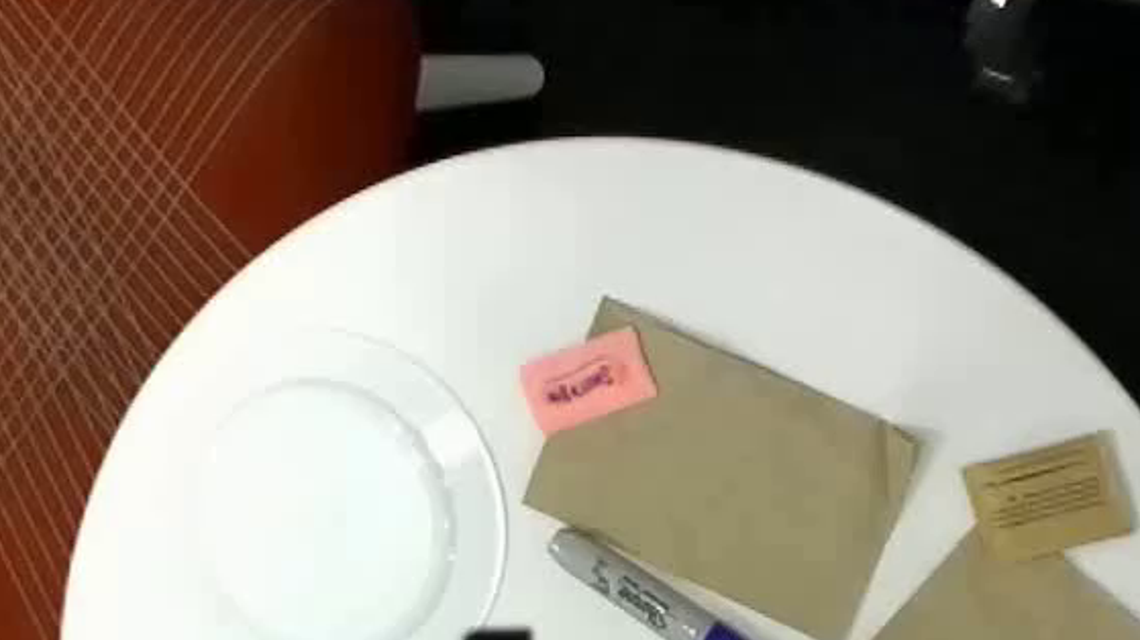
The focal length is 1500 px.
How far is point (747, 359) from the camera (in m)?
0.68
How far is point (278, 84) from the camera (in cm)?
99.3
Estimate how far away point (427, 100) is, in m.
1.32
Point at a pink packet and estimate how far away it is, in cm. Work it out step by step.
Pixel: (590, 382)
Edge pixels: (529, 402), (644, 360)
Span in the image = sqrt((644 - 529)^2 + (402 - 360)^2) = 122 px
Real span ≈ 5.8 cm
Distance = focal length * real span / span in the image = 1500 * 5.8 / 122 = 71.3 cm
